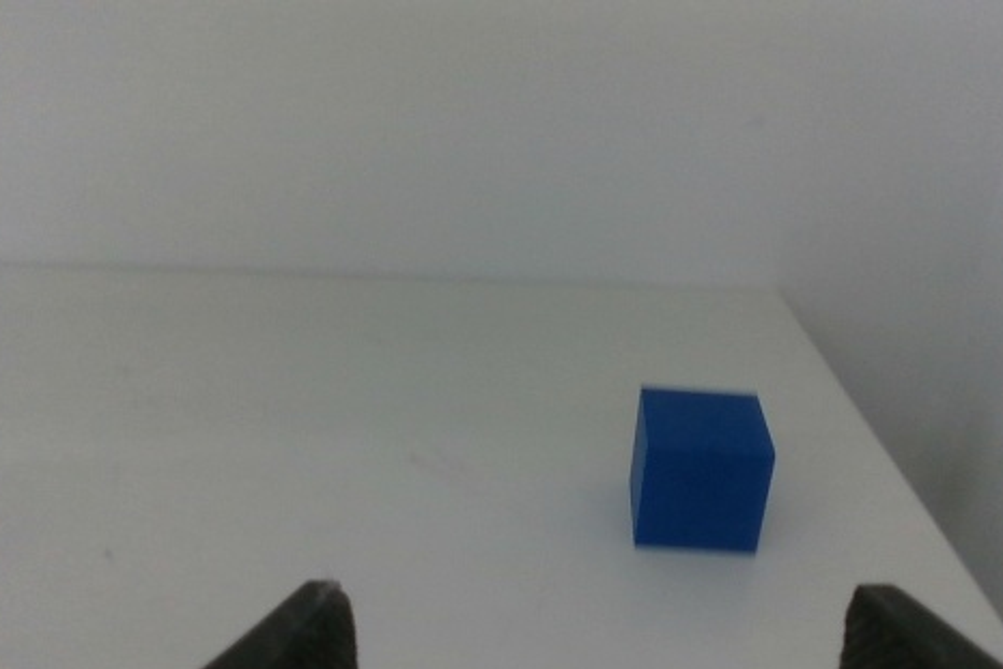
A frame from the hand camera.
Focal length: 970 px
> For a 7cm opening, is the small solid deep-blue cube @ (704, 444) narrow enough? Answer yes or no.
Yes
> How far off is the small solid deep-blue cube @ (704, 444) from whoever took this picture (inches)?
14.6in
